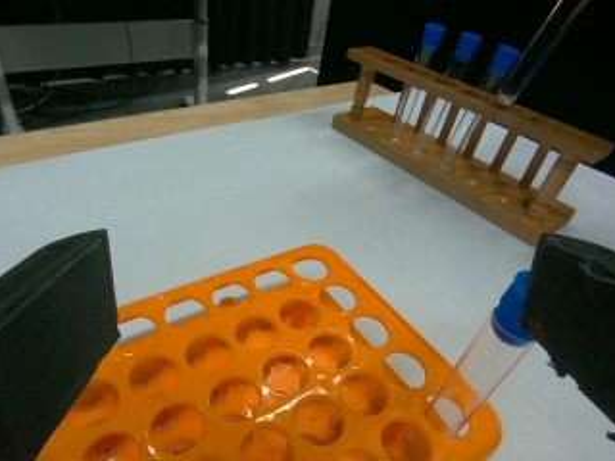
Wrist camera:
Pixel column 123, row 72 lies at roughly 6.6 ft from the camera.
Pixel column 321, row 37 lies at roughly 8.8 ft from the camera.
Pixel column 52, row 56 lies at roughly 4.7 ft from the camera.
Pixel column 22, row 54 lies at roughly 4.5 ft from the camera.
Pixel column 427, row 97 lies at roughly 1.4 ft from the camera.
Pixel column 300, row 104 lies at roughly 1.9 ft from the camera.
